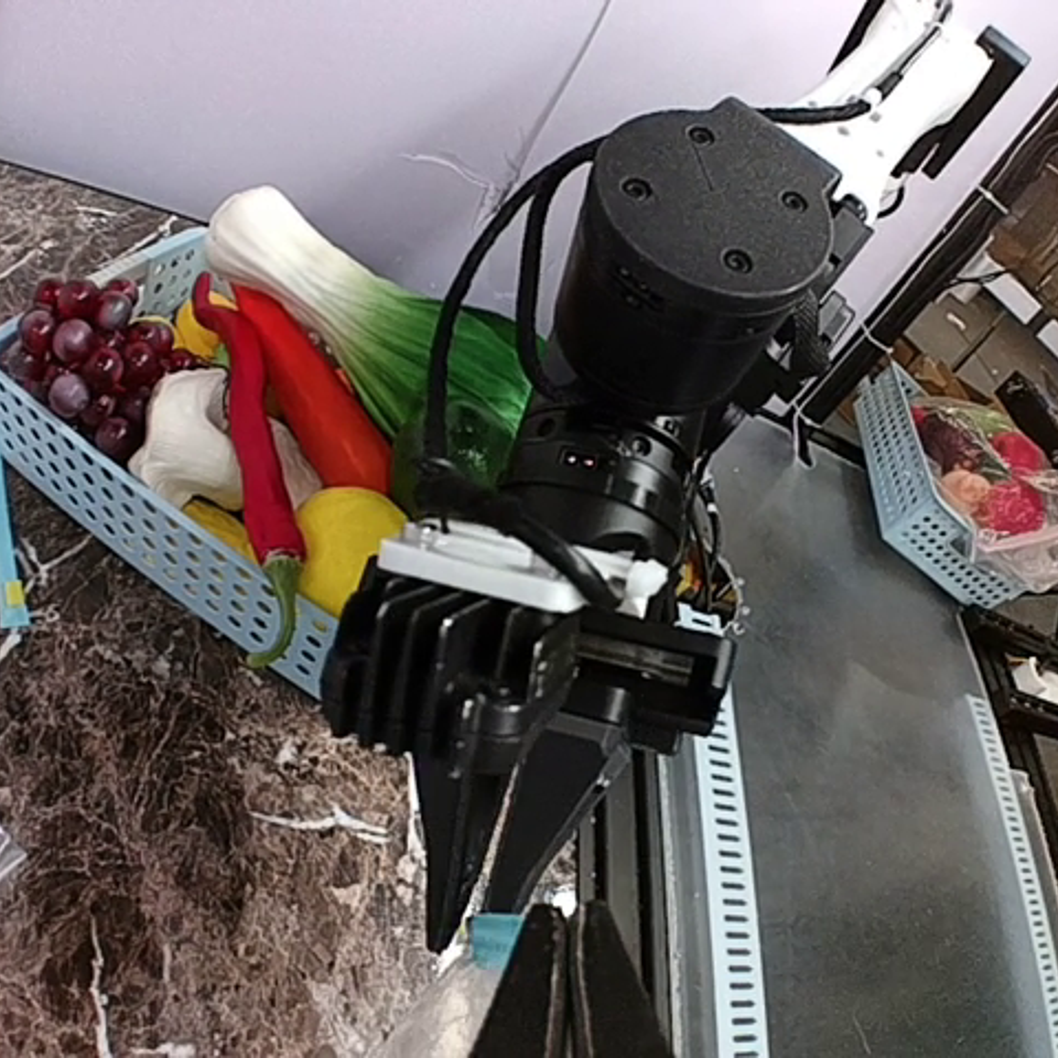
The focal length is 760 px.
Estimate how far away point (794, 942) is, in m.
0.418
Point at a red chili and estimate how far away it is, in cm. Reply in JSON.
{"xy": [270, 519], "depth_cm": 32.5}
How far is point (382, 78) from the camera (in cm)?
58.3
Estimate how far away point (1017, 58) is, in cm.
29.4
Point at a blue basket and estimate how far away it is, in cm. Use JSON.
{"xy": [146, 530], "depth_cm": 34.5}
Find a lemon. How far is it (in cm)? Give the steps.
Position in the image: (342, 523)
Edge pixels: (299, 589), (368, 492)
Apparent size = √((368 - 299)² + (589 - 492)²) = 119 px
Actual size ≈ 5.7 cm
Depth = focal length · actual size / apparent size = 760 · 5.7 / 119 = 36.4 cm
